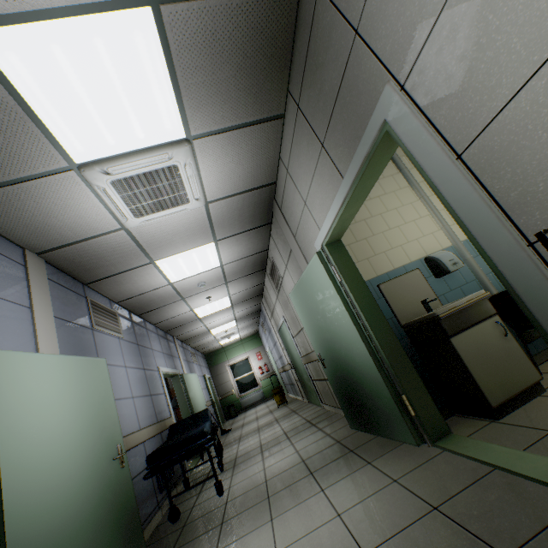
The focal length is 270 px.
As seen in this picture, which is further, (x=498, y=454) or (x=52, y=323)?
(x=52, y=323)

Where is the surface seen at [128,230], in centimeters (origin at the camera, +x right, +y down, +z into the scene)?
(-179, -53, 336)

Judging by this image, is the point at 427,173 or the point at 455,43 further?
the point at 427,173

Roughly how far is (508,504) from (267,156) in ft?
11.1

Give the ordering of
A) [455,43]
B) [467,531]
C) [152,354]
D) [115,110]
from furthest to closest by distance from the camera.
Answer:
[152,354] → [115,110] → [467,531] → [455,43]

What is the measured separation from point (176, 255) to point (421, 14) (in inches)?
153

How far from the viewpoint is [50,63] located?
1695 mm

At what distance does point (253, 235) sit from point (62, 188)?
2.74 m

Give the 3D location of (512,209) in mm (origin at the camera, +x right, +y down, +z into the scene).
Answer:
(995, -270, 1144)

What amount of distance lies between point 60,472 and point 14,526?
450 millimetres

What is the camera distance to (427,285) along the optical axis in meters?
3.28

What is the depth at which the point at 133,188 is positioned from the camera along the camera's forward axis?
2.74m

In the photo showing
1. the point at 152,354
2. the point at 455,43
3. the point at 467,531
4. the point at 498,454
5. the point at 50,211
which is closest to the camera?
the point at 455,43

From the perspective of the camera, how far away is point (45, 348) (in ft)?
8.75

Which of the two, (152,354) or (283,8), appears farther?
(152,354)

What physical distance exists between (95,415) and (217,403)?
35.7 ft

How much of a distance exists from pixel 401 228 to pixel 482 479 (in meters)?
2.68

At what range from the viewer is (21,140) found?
2008mm

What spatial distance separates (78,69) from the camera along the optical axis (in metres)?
1.78

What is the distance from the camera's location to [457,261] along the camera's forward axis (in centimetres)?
320

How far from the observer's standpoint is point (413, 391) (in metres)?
2.48

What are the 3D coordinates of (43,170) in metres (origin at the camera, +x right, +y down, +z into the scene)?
(-1.91, -0.85, 2.27)

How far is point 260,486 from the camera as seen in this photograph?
126 inches
